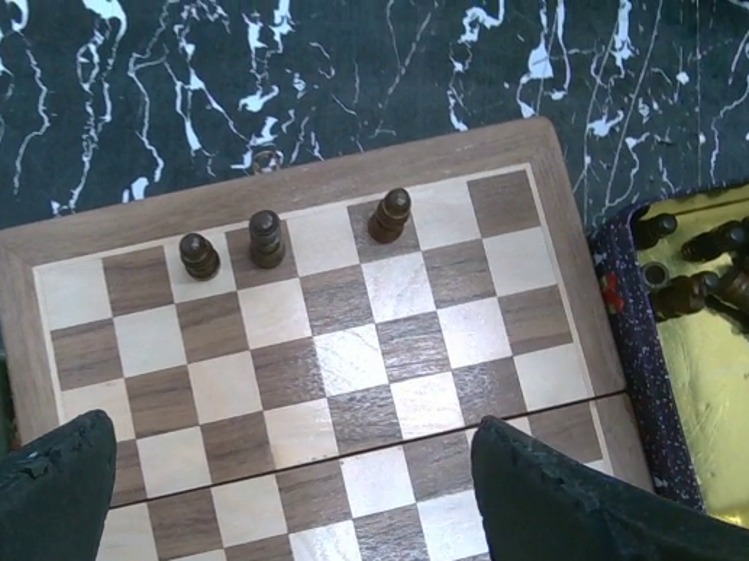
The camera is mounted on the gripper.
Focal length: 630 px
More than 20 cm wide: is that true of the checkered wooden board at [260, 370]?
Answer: No
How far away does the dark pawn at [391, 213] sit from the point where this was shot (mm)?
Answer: 274
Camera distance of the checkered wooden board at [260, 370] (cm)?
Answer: 29.9
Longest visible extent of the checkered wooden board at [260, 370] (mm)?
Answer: 248
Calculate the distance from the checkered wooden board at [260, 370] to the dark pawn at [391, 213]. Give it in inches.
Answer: 3.7
